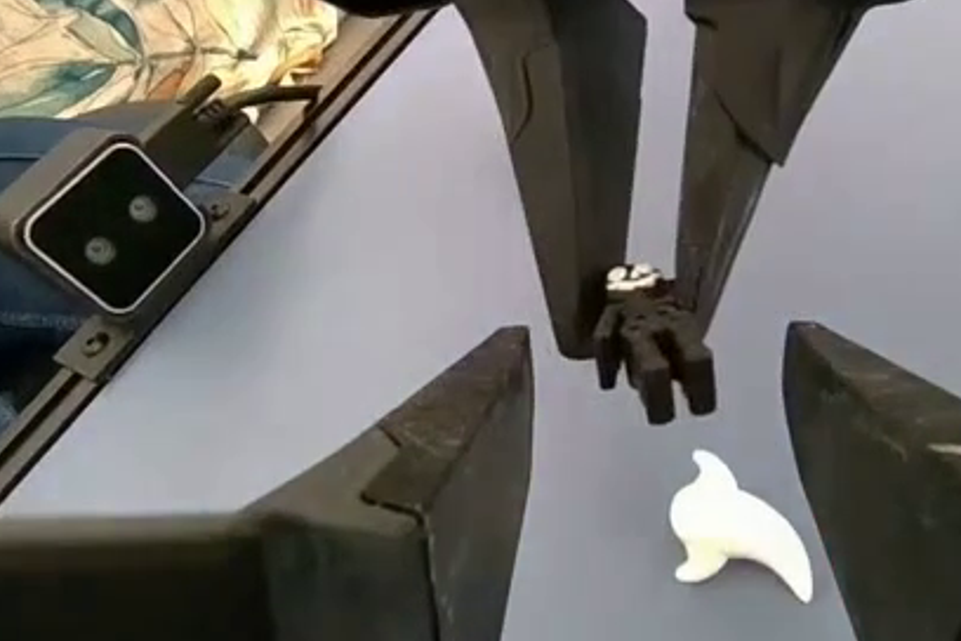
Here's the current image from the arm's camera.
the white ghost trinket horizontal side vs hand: right
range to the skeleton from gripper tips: 3 millimetres
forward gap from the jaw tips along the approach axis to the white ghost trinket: 34 millimetres
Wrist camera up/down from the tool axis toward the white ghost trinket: down
